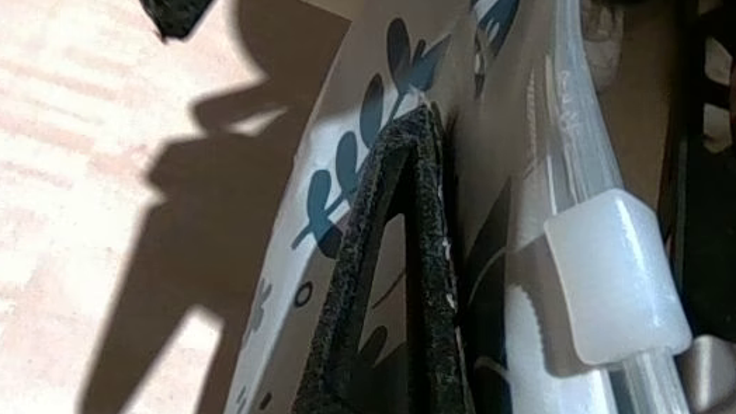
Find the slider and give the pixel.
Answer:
(608, 277)

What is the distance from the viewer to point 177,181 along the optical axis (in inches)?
11.28

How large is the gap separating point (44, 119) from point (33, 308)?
6.1cm

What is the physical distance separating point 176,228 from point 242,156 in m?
0.03

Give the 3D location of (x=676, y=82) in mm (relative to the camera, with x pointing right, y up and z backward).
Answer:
(175, 71, -517)

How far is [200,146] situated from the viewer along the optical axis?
295 mm

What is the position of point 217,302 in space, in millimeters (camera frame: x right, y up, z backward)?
(-45, -28, -274)

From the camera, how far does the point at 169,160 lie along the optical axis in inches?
11.37

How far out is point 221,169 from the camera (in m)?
0.29

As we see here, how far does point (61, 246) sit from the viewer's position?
10.44 inches

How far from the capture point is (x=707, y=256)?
1.477 feet

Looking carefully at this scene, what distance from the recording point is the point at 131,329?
0.26m

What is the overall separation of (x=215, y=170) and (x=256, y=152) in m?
0.01

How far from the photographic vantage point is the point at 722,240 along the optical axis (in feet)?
1.50

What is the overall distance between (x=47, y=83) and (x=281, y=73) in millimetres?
78
